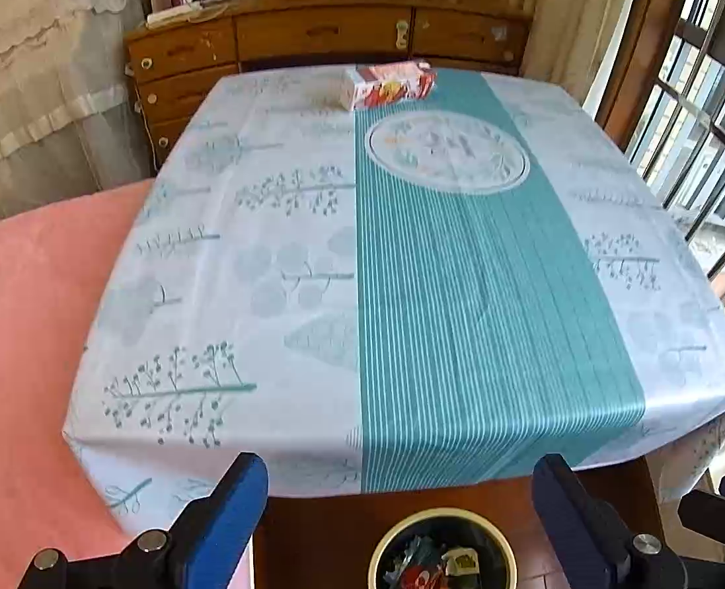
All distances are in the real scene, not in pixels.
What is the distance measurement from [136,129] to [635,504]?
1.884 meters

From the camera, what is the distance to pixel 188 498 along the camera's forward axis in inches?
13.02

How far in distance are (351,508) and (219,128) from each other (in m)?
0.770

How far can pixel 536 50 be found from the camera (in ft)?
2.963

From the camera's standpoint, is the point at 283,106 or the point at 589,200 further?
the point at 283,106

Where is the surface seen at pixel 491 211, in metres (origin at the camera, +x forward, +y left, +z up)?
(0.398, -0.130, 0.087)

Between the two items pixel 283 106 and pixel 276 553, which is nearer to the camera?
pixel 283 106

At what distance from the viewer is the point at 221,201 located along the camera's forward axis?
40.7 cm

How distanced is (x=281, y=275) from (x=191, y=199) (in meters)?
0.166

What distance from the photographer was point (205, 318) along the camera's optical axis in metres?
0.312

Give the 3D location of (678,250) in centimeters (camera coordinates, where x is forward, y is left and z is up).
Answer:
(38.4, -37.7, 6.9)

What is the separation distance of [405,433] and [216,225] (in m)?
0.270

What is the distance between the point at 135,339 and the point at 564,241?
16.09 inches

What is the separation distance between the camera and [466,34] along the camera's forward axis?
982 mm

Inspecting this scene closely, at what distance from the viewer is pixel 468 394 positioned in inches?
10.70

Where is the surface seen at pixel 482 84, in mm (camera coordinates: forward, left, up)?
(631, -201, 378)

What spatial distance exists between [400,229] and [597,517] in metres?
0.328

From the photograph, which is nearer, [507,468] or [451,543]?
[507,468]

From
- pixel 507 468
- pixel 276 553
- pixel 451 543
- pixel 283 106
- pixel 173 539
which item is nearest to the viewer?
pixel 173 539

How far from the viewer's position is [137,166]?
1.247 metres

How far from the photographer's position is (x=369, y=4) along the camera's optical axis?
91.6cm

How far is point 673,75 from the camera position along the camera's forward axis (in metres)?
0.702

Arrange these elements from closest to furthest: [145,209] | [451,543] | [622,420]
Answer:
[622,420]
[145,209]
[451,543]
